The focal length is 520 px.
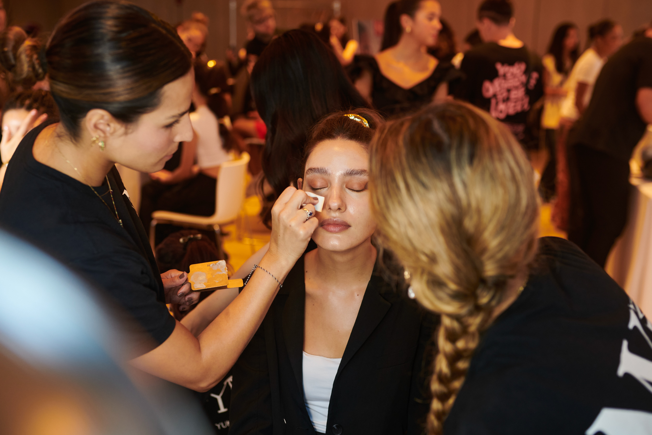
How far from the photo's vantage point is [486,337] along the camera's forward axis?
76 centimetres

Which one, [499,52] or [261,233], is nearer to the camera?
[499,52]

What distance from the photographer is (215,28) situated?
8172 mm

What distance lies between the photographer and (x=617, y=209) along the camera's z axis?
111 inches

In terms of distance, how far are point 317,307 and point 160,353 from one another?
0.54 metres

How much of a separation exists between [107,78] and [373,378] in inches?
34.8

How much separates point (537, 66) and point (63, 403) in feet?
10.7

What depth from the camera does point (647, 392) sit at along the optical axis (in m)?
0.72

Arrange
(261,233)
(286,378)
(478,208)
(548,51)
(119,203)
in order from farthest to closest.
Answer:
1. (548,51)
2. (261,233)
3. (286,378)
4. (119,203)
5. (478,208)

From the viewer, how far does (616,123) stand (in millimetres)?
2750

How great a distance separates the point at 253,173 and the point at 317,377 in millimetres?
3390

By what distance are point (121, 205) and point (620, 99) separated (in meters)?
2.63

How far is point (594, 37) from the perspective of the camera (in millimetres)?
4445

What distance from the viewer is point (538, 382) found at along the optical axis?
27.0 inches

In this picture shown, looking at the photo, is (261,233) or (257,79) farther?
(261,233)

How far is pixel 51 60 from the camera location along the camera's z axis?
0.92m

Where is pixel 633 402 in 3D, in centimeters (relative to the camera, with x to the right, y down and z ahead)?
(42, 25, 70)

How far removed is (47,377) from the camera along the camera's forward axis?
961mm

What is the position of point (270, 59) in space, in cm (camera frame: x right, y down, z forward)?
(-19, -54, 177)

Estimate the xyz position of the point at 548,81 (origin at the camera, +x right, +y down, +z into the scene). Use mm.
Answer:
(2429, -1490, 5648)

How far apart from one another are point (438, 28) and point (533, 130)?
399 cm

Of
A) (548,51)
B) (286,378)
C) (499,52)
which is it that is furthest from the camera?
(548,51)

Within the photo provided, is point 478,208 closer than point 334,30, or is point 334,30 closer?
point 478,208
